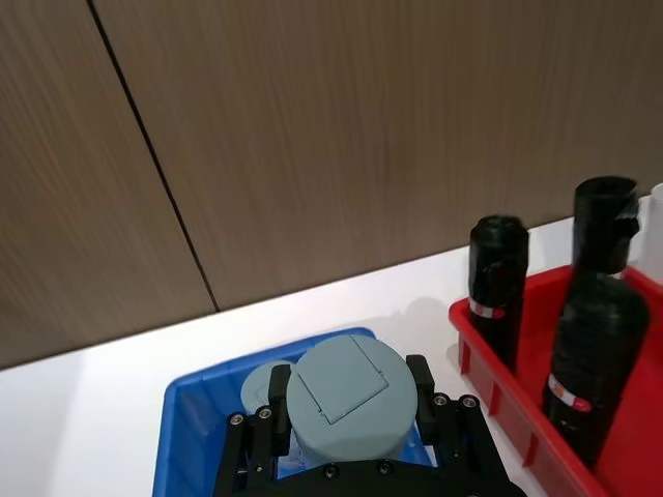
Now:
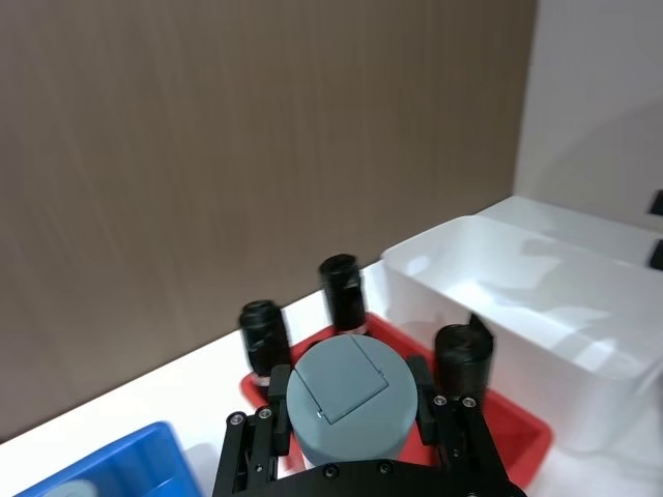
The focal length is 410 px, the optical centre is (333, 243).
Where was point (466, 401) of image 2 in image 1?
on the gripper
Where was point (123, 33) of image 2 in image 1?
out of view
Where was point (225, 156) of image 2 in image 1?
[462, 47]
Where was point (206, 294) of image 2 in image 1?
[410, 209]
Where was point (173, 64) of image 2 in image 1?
out of view
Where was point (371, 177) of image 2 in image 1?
[637, 92]
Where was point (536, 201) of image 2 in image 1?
out of view
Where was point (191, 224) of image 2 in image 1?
[410, 126]
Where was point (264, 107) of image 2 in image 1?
out of view
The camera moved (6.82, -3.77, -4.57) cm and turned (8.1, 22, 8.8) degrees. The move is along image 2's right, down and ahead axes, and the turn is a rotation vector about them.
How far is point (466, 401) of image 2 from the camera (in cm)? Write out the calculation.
Same point in image 1: it moves with the camera, so can't triangulate
Depth by eye ≈ 15.2 cm
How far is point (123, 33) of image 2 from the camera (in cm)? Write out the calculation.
Same point in image 1: out of view, so can't triangulate
Depth by eye ≈ 39.7 cm
